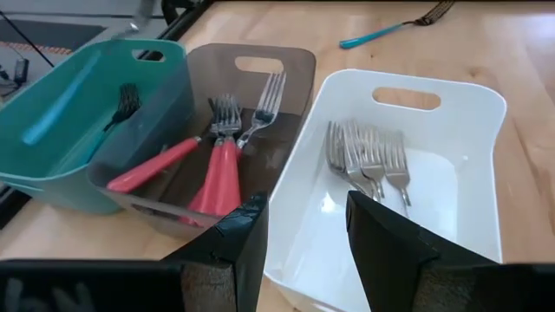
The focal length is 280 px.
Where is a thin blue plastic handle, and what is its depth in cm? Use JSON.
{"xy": [33, 134], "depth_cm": 29.6}
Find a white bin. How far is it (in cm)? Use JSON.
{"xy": [452, 131], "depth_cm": 25.3}
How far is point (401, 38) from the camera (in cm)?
43.1
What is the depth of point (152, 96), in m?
0.269
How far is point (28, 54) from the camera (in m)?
2.419
